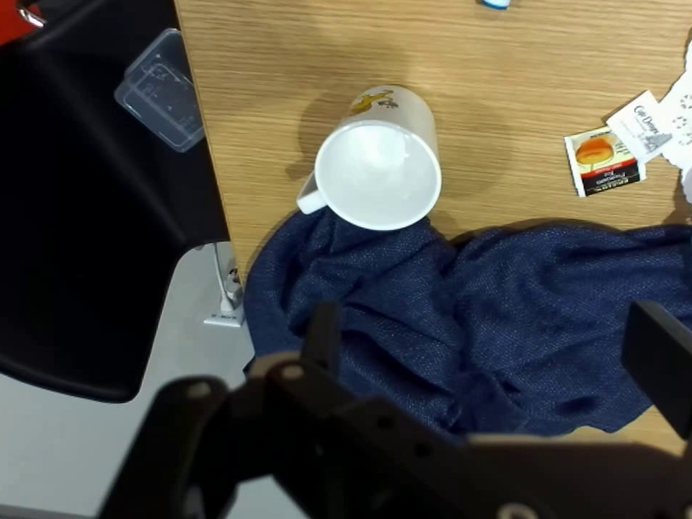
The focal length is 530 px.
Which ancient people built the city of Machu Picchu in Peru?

The Inca built Machu Picchu in the 15th century.

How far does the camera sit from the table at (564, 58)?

It's roughly 394 mm from the lens.

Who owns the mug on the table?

Can't tell from the photo.

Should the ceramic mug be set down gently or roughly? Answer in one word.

Gently

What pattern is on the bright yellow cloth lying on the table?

The cloth isn't bright yellow; it is dark blue.

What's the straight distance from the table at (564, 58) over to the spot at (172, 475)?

My estimate is 409 mm.

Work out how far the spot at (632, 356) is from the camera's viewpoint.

I'd estimate 149 mm.

